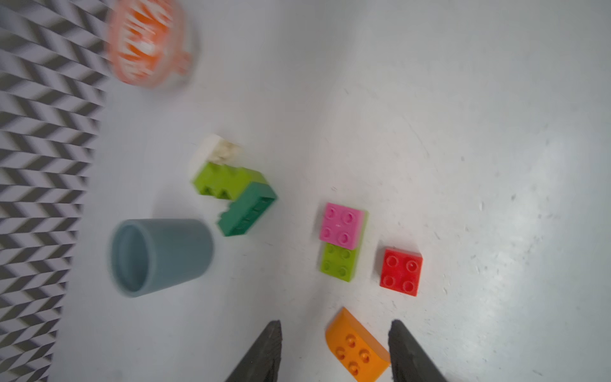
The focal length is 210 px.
### Shifting the gripper to the camera's right: is that moving closer to the square red brick at column 400, row 271?
Yes

### Making a two-panel strip of the square red brick at column 400, row 271 and the upright grey-blue cup arranged as they are in the photo, which panel goes on the right, the square red brick at column 400, row 271 or the upright grey-blue cup?
The square red brick

### Reading the photo as a north-up map, which of the orange brick at column 355, row 351 or the oblong lime green brick at column 339, row 266 would you reach first when walking in from its northern edge?
The oblong lime green brick

### If a laser pointer held at the upright grey-blue cup put its dot on the pink brick at column 341, row 225, in which direction across the image was it shining, right or left?
Right

### If you convert top-origin pixel y to y-up coordinates using y' = height - y, which has the larger y', the orange brick at column 355, row 351 or the oblong lime green brick at column 339, row 266?
The oblong lime green brick

